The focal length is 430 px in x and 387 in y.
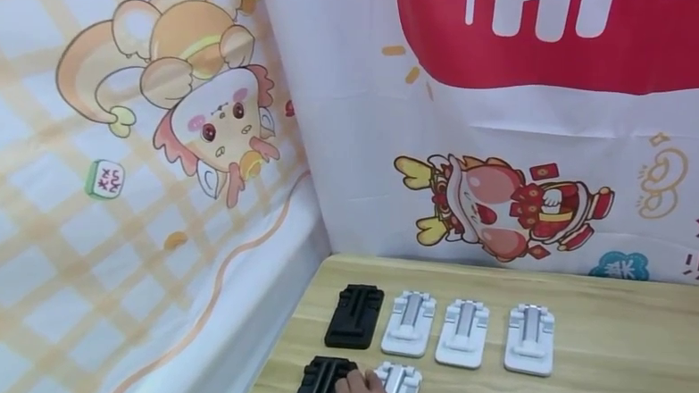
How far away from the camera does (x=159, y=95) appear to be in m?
0.518

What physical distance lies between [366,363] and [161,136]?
1.408 ft

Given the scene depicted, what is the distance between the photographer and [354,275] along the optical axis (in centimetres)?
78.5

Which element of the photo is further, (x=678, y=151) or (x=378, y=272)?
(x=378, y=272)

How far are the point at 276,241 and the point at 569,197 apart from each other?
1.534 ft

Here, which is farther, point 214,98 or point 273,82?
point 273,82

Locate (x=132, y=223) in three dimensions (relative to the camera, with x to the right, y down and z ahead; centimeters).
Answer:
(-21.5, 2.9, 49.9)

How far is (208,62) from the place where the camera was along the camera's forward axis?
22.35 inches

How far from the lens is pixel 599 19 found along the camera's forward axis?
418 mm

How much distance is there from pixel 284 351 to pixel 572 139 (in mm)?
533

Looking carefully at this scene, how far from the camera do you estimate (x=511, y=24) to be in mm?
461

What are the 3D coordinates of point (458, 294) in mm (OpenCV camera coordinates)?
(182, 183, 704)

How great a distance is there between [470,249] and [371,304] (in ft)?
0.688

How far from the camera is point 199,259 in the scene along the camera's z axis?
0.614 m

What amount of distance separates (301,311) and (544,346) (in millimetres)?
385

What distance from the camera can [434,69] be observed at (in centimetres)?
53.8

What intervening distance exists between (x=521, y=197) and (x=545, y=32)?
26.9cm

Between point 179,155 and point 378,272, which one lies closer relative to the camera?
point 179,155

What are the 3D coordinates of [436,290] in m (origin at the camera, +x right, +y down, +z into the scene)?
(0.148, 0.177, 0.723)

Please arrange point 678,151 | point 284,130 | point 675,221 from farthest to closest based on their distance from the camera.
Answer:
point 284,130
point 675,221
point 678,151

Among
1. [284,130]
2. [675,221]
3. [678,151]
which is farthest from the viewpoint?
[284,130]

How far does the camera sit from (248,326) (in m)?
0.716

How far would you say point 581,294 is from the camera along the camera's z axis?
64.8 centimetres
